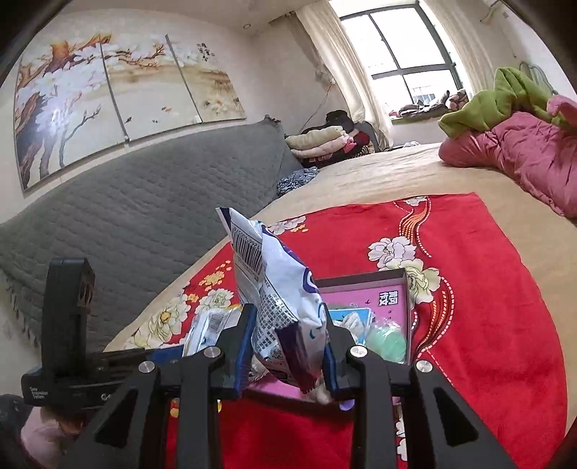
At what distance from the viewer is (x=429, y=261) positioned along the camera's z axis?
33.5 centimetres

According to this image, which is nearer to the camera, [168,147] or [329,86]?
[168,147]

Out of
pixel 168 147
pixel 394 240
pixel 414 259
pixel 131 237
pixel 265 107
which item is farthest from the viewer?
pixel 265 107

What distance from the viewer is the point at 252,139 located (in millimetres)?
1415

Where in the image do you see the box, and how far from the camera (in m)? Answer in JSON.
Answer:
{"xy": [364, 299], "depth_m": 0.344}

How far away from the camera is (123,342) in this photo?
47.5 cm

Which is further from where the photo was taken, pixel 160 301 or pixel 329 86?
pixel 329 86

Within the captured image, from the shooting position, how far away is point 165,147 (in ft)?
2.82

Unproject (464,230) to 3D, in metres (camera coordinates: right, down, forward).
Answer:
(0.371, -0.046, 0.350)

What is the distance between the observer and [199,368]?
6.3 centimetres

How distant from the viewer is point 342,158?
5.638 ft

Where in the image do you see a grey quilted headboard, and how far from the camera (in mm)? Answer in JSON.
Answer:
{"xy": [144, 224], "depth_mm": 711}

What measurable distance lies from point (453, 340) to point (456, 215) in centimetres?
33.7

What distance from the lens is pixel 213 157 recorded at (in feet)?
3.55

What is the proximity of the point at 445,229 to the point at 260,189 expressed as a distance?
1.12 metres

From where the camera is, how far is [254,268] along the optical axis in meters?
0.12

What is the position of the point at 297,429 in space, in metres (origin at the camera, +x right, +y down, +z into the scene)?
(0.012, 0.200, 0.191)

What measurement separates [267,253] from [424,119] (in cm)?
295.2

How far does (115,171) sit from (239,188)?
2.244 ft
